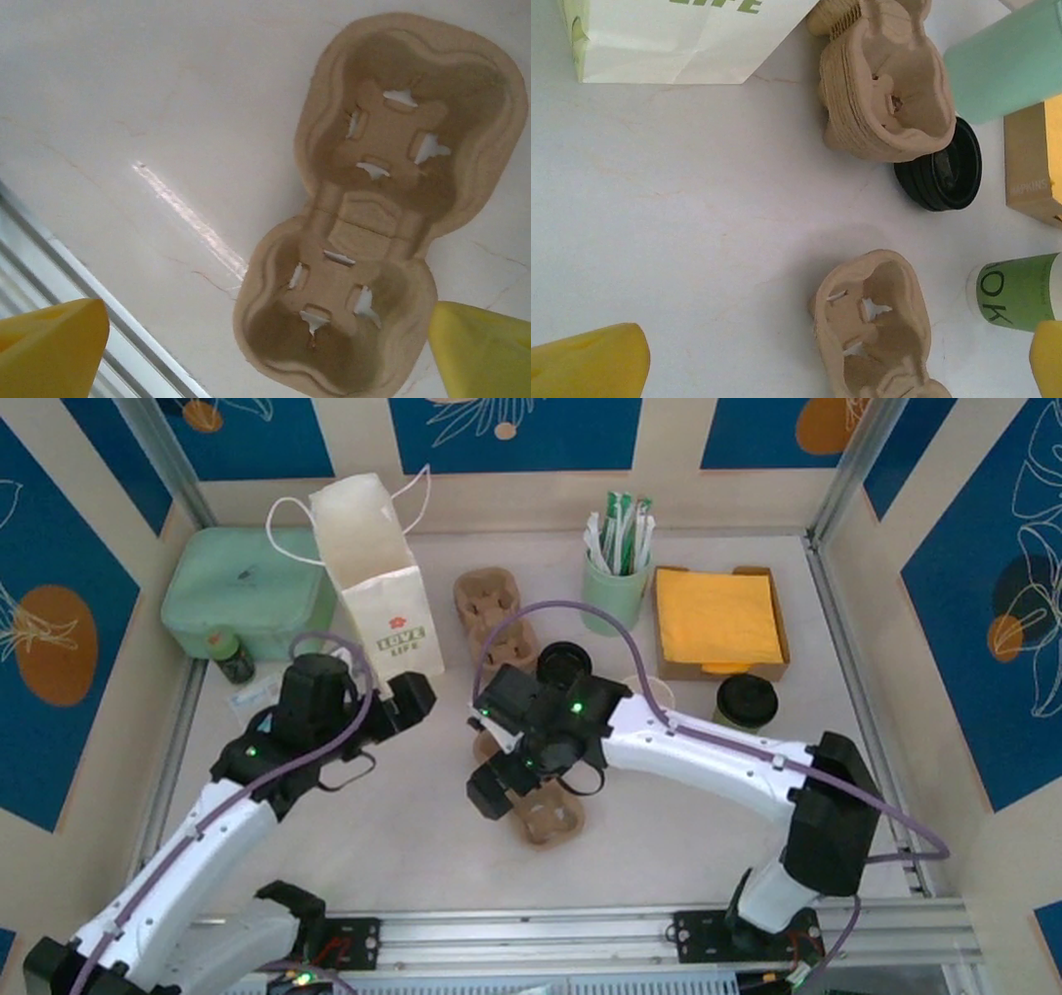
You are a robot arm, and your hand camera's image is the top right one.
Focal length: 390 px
**Question:** How far is the lidless cup at (1046, 293) in front of your fingers, counting only the direction they point? No need to be exact.
**Answer:** approximately 8 in

**Question:** Estimate the left/right move needed to align the gripper with the lidless cup at (1046, 293). No need to be exact.
**Answer:** right by 7 in

